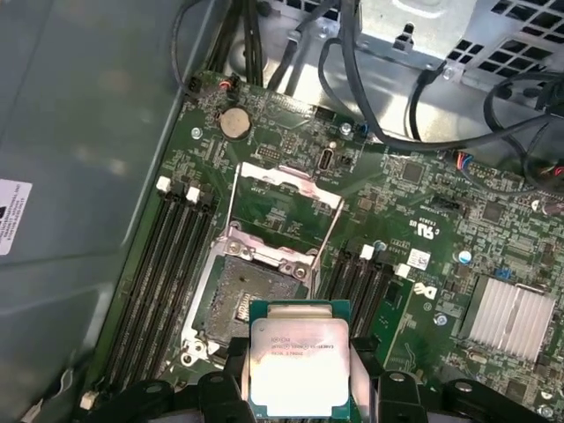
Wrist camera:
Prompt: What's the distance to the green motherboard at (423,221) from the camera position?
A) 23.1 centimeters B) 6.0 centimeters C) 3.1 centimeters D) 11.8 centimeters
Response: A) 23.1 centimeters

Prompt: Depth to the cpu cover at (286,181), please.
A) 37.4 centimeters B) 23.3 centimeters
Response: B) 23.3 centimeters

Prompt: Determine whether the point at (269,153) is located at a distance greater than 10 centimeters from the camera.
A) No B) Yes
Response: B) Yes

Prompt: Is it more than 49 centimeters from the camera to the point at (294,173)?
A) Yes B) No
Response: B) No

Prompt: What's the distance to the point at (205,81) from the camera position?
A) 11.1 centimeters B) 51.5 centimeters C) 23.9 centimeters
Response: C) 23.9 centimeters

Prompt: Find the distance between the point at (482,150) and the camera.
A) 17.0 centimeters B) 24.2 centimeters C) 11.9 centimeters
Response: B) 24.2 centimeters

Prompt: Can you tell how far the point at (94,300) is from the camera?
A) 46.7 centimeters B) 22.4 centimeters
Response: B) 22.4 centimeters

